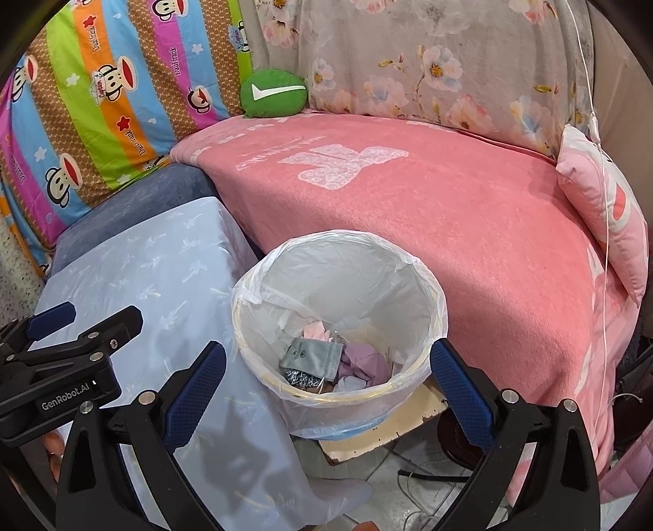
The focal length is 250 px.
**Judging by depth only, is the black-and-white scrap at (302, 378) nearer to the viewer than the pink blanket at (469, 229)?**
no

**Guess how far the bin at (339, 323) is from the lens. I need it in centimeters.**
roughly 48.2 centimeters

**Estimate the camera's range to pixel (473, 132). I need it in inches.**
roughly 26.7 inches

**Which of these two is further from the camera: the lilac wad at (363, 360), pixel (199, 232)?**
pixel (199, 232)

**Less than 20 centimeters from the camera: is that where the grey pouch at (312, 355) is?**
no

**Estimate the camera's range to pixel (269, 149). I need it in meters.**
roughly 0.636 meters

